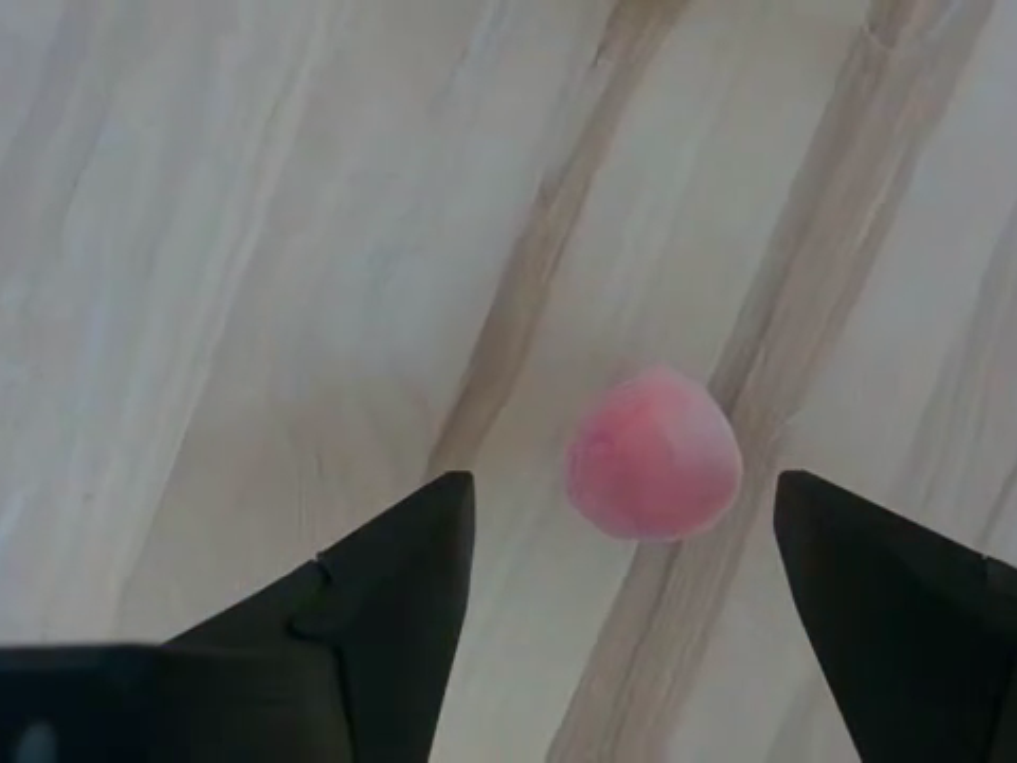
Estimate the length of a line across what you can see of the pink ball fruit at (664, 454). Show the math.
Actual size ≈ 3.3 cm
Endpoints: (596, 523), (714, 405)
Size in pixels = √((714 − 596)² + (523 − 405)²) = 167 px
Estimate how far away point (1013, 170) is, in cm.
14.4
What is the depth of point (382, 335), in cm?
13.7
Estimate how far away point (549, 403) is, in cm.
14.1
